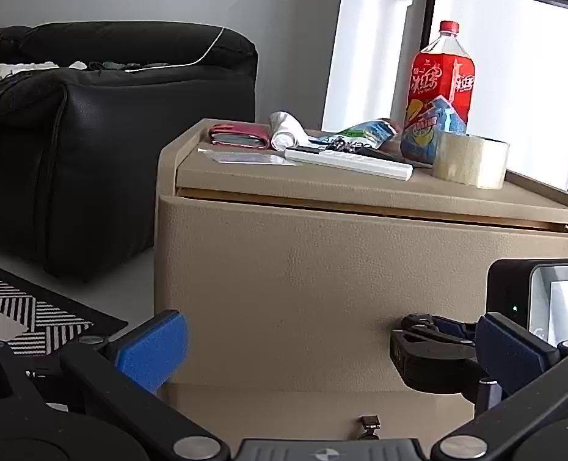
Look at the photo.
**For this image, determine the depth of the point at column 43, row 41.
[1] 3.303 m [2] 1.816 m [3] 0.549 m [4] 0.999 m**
[2] 1.816 m

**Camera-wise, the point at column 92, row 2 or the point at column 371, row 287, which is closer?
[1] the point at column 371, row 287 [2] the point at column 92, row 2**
[1] the point at column 371, row 287

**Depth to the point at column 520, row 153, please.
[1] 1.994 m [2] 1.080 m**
[2] 1.080 m

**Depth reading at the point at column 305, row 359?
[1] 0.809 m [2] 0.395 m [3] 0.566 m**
[2] 0.395 m

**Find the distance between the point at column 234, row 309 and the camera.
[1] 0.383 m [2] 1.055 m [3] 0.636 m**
[1] 0.383 m

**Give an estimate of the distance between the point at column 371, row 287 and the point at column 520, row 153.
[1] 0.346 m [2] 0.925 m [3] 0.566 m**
[2] 0.925 m

